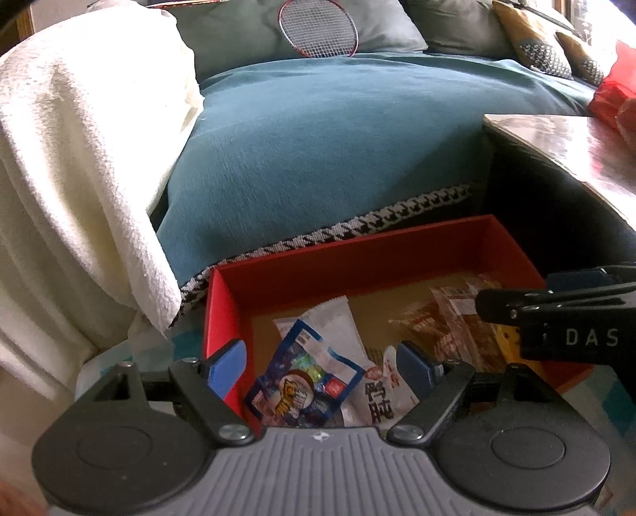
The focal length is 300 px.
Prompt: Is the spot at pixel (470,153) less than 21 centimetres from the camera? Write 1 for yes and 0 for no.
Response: 0

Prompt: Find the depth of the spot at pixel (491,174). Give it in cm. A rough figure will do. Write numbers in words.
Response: Thirty centimetres

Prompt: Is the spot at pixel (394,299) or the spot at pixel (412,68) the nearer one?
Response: The spot at pixel (394,299)

